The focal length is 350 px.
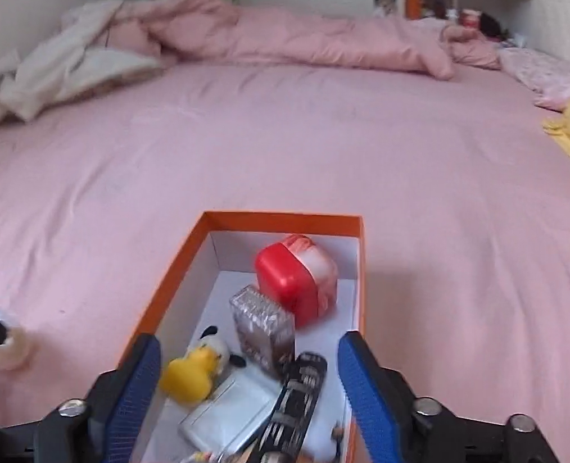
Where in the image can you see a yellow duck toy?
(191, 367)

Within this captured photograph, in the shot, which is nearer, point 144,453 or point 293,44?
point 144,453

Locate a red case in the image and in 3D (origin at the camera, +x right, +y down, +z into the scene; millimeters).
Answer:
(294, 277), at (7, 30, 227)

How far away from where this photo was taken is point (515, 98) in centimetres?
73.9

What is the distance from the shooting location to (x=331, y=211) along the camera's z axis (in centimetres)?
36.6

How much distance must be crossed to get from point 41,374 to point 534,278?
0.452 m

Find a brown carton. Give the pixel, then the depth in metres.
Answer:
[263,331], 0.192 metres

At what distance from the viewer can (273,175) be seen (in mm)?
430

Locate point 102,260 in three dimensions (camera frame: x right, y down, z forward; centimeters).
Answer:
(-18.5, 2.8, 31.6)

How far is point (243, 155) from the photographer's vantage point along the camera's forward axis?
476 mm

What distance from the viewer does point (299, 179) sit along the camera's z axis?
16.48 inches

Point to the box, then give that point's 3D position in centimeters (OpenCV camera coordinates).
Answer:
(164, 294), at (-7.8, 4.1, 21.5)

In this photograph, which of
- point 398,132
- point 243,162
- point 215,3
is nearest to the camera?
point 243,162

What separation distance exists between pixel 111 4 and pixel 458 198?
1.193 m

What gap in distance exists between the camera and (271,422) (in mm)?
160

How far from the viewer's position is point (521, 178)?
1.368 ft

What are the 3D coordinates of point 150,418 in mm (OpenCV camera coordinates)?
(-85, 121, 187)

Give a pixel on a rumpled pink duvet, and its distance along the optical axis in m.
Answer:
(276, 36), 0.935 m

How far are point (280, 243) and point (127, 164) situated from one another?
1.120 feet

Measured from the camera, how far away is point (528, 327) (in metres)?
0.234

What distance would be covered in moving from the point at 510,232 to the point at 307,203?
237 millimetres

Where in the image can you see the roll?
[16,351]

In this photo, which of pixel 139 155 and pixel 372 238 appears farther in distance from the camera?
pixel 139 155
